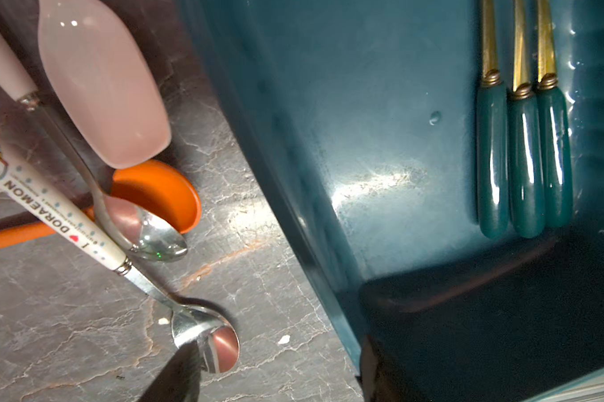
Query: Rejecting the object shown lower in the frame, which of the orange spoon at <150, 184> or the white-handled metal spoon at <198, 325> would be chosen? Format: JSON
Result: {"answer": "the orange spoon"}
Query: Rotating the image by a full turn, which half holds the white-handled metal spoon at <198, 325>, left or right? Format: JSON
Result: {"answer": "left"}
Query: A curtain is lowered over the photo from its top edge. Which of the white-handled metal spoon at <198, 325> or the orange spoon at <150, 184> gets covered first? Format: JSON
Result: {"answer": "the orange spoon"}
